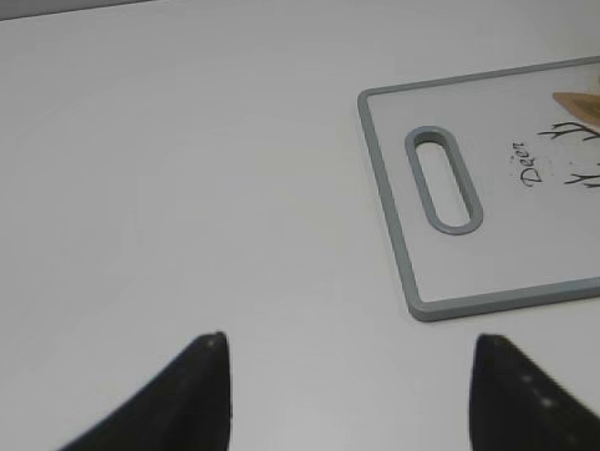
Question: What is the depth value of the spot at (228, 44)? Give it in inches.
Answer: Roughly 23.6 in.

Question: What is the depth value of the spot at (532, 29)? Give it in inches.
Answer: Roughly 22.1 in.

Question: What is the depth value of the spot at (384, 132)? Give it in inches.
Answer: Roughly 19.2 in.

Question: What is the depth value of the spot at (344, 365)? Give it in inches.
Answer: Roughly 14.7 in.

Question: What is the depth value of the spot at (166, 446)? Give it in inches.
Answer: Roughly 3.2 in.

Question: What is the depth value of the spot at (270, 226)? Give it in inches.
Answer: Roughly 17.6 in.

